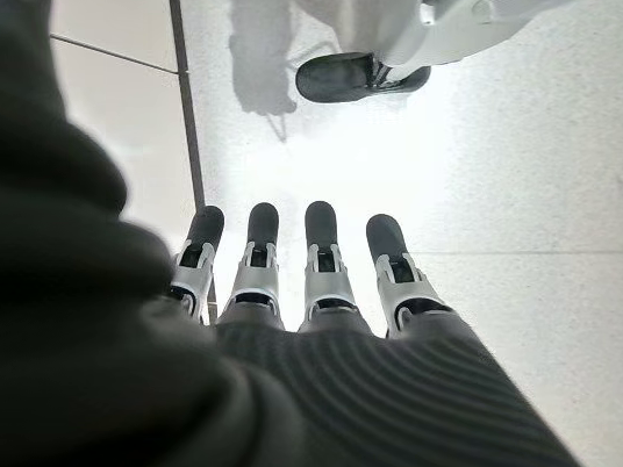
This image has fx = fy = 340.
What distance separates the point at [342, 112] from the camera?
I'd say 49.6 centimetres.
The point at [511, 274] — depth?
Approximately 56.6 centimetres.
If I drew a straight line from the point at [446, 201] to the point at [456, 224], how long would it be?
Close to 3.8 centimetres.
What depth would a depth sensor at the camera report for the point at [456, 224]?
About 54.4 centimetres.
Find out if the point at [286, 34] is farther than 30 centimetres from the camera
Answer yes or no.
yes
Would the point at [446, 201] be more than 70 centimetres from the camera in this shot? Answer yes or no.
no
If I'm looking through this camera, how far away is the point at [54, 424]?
4.0 centimetres from the camera.
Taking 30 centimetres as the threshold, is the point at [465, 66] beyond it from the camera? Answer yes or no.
yes
